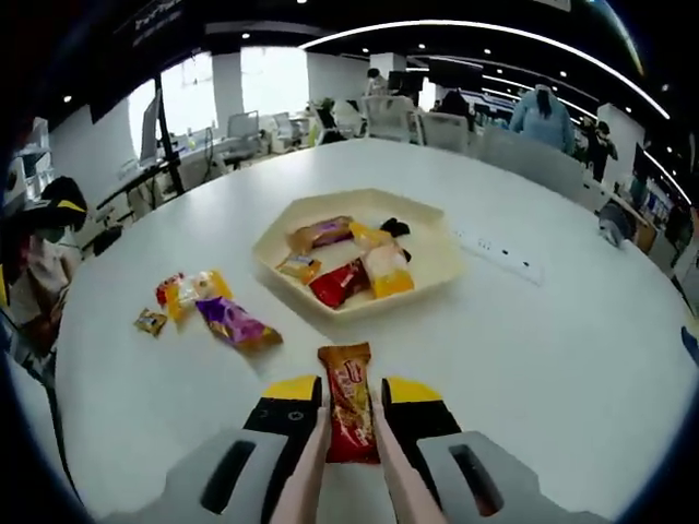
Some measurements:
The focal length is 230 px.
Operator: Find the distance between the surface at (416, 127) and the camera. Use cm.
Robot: 167 cm
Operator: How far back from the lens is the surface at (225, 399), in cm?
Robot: 13 cm
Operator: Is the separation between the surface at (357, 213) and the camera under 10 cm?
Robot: no
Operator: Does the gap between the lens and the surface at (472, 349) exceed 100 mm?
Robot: yes
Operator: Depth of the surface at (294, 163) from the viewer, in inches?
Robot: 23 in
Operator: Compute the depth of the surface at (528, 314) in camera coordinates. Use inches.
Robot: 7 in
